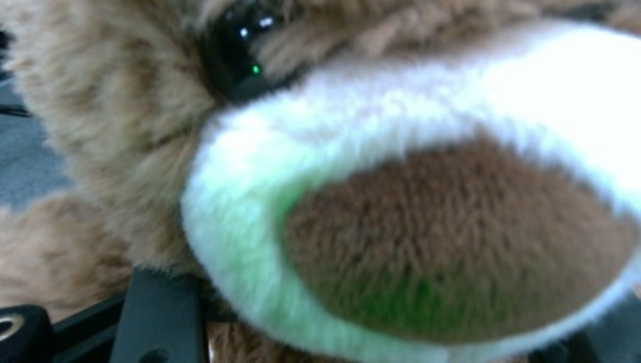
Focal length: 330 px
> What is the distance between point (x=20, y=123) and point (x=6, y=138), measured point to point? In cm, please.
around 9 centimetres
> Find the distance between point (x=20, y=123) and the camera. In cm, please.
around 131 centimetres
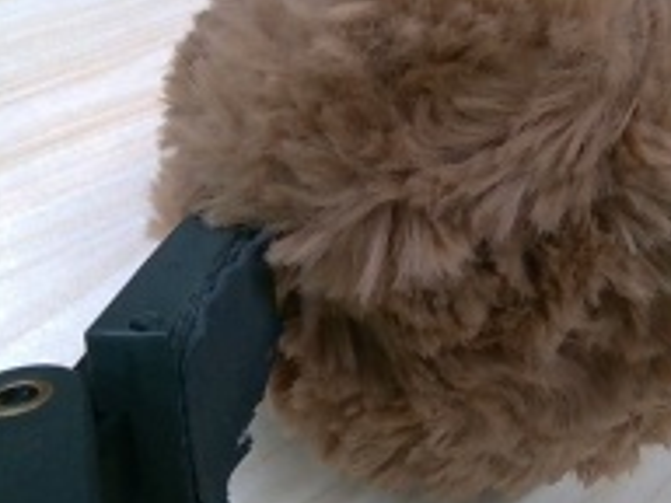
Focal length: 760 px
> What is the distance between point (x=431, y=462) and point (x=138, y=302), measured point to point? In cm, please.
around 7 centimetres
> Find the distance between point (x=431, y=462) and the camera. In cm, please.
around 13 centimetres
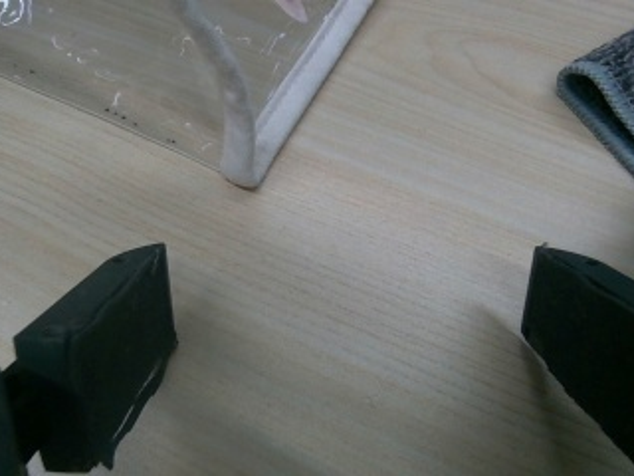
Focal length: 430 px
> What is the distance between point (x=20, y=183) and point (x=619, y=300), measured point to point? In cm, please.
around 14 centimetres
> Find the distance between point (x=189, y=361) and the camera. In cm, please.
around 10 centimetres
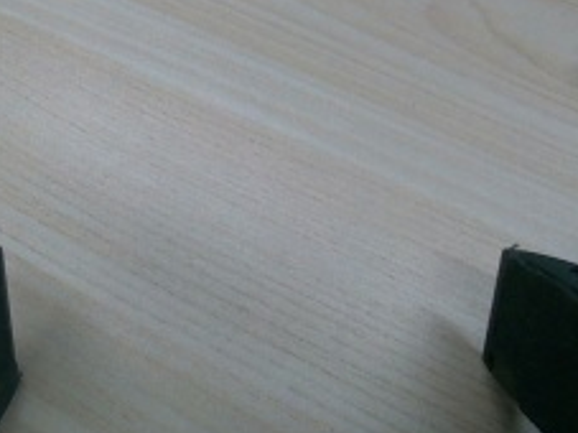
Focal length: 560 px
> What is the distance between point (x=487, y=171) and point (x=329, y=413), measured point to point? In cm, please.
around 7 centimetres
> Find the distance between point (x=329, y=413) and the camera. In cm, please.
around 10 centimetres
